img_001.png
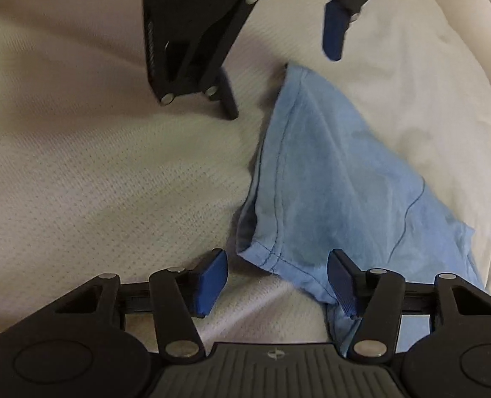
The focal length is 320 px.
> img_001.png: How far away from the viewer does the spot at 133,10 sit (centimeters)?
16.6 cm
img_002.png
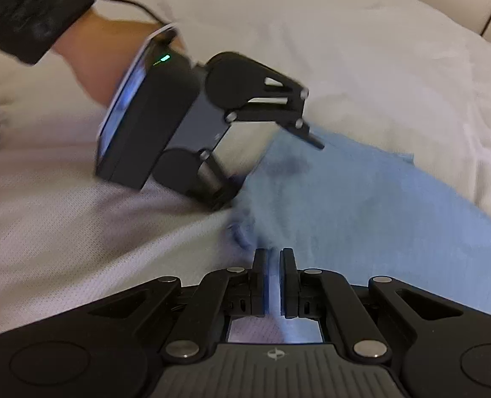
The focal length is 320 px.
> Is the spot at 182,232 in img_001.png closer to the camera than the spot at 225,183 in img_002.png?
yes
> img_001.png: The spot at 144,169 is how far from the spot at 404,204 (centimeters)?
20.6 cm
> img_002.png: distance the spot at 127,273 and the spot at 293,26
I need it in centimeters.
46.0 cm
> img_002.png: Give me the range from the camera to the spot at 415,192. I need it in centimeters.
32.9 cm
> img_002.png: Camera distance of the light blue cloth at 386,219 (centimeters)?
30.6 cm
